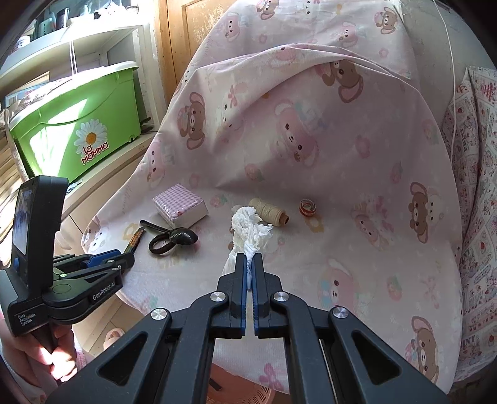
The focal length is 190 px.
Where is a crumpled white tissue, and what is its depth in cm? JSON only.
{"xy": [249, 227], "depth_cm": 14.6}
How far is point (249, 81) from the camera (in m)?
0.189
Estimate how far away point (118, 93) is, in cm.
39.4
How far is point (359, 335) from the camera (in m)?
0.051
